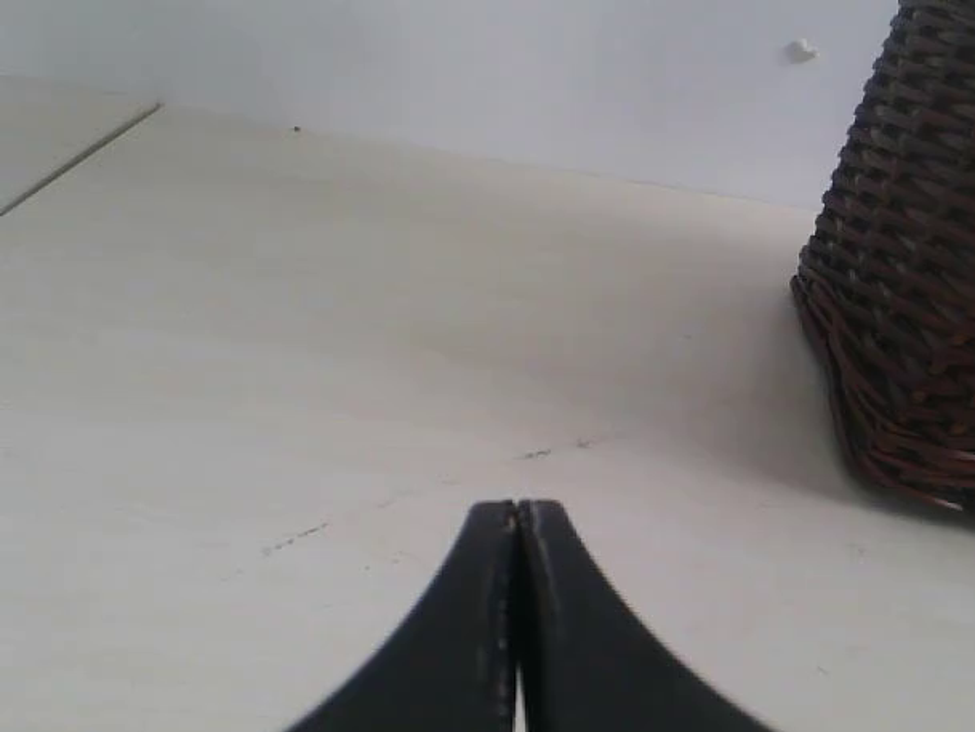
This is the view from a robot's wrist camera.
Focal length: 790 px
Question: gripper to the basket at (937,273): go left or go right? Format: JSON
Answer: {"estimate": "right"}

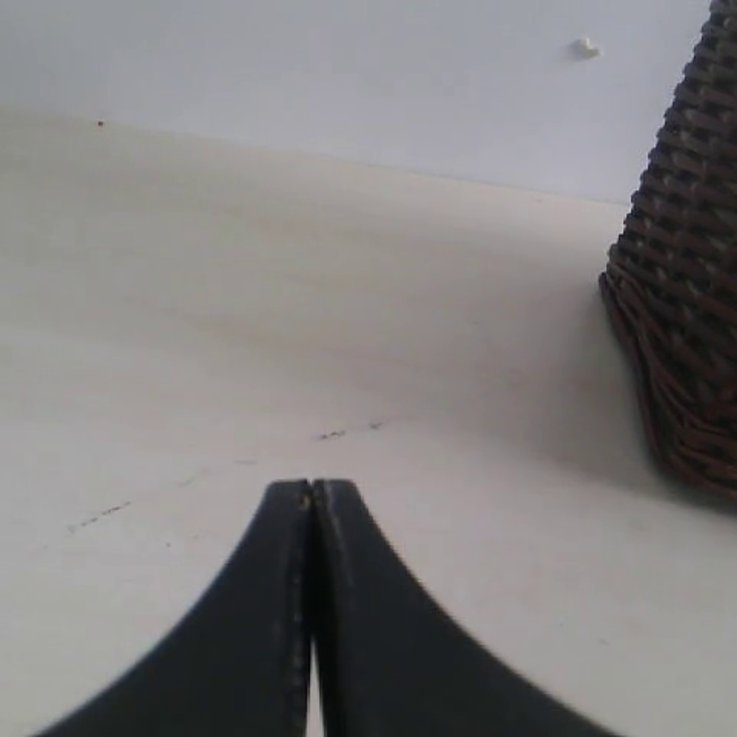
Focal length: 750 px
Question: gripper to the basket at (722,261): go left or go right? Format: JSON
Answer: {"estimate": "right"}

